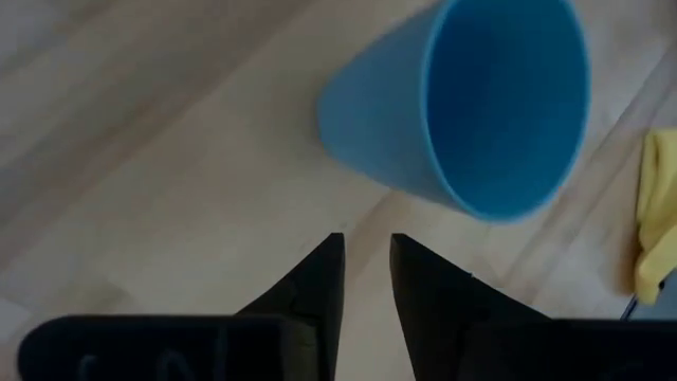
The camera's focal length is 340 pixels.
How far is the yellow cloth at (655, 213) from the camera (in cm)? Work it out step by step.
Physical size ≈ 17.4 cm
Edge pixels: (655, 131), (655, 298)
Size in the image = 298 - 131 = 167 px
Distance from the camera = focal length × physical size / size in the image = 340 × 17.4 / 167 = 35.4 cm
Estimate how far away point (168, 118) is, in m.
0.152
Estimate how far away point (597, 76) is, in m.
0.297
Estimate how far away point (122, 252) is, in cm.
15.1
